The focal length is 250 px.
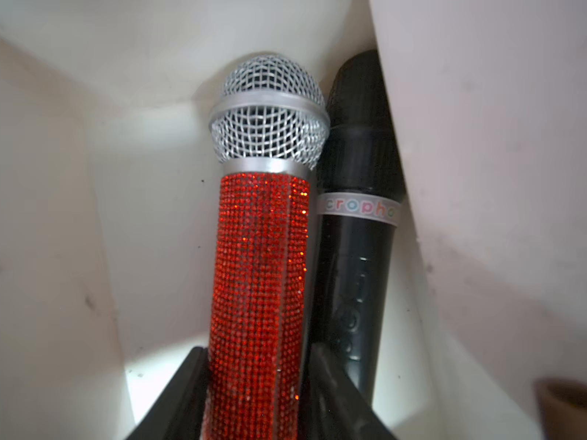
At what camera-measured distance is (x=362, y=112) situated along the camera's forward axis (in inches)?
4.18

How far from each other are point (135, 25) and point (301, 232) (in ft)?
0.275

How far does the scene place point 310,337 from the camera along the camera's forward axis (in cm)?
10.4

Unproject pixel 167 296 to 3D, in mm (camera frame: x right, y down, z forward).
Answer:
(-62, 35, 115)

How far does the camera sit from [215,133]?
0.288 feet

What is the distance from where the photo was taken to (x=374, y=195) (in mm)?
106

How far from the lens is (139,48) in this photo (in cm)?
8.1

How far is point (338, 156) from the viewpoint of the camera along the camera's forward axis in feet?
0.353

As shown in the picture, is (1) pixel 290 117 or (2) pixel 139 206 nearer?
(1) pixel 290 117

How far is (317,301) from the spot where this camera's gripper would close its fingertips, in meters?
0.029

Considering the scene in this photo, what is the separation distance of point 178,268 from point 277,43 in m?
0.104

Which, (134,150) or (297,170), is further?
(134,150)

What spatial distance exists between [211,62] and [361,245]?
0.307 ft

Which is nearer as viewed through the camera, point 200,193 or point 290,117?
point 290,117

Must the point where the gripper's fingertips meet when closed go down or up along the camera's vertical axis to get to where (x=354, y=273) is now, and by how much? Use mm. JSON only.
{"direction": "up", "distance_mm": 30}

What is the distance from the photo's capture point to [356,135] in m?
0.106

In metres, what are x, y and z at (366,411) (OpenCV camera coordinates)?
(0.018, 0.045, 0.064)

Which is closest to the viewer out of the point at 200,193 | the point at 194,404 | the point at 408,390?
the point at 194,404

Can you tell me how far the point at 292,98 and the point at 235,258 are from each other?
0.181ft

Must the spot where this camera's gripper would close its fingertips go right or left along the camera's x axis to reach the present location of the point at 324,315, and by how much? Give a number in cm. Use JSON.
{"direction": "right", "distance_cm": 2.3}

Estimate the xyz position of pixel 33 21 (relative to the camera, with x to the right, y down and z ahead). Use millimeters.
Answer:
(-74, -53, 61)

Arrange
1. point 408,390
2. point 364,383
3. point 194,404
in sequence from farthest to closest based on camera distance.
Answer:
1. point 408,390
2. point 364,383
3. point 194,404

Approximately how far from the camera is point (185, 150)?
0.118 m

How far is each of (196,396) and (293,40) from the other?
0.125 meters

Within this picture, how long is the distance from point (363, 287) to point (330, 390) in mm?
39

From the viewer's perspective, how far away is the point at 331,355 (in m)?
0.085

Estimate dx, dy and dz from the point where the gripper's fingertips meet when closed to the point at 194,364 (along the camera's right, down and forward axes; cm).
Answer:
(-2.1, -0.5, -1.7)
